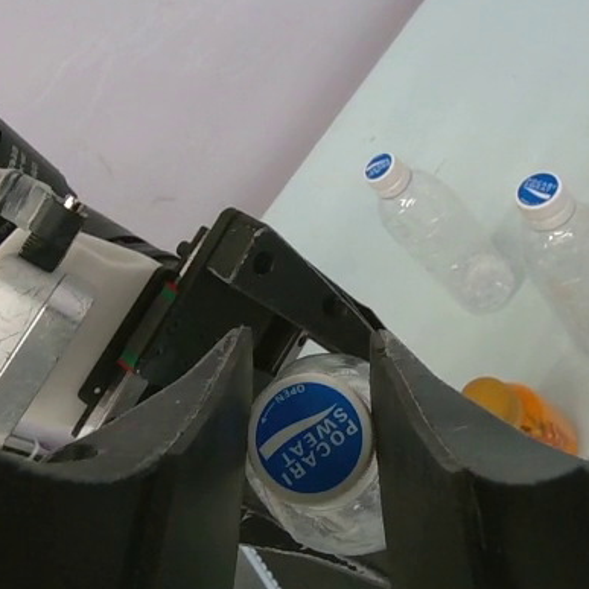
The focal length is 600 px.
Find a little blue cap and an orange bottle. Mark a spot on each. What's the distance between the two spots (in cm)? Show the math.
Little blue cap: pixel (311, 431), depth ≈ 13.2 cm
Orange bottle: pixel (516, 405), depth ≈ 41.4 cm
Offset across the image ≈ 15.2 cm
Depth offset = 41.4 - 13.2 = 28.2 cm
Total distance = √(offset across the image² + depth offset²) = √(15.2² + 28.2²) = 32.0 cm
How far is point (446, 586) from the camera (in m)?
0.07
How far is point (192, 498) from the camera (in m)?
0.08
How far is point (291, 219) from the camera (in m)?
0.85
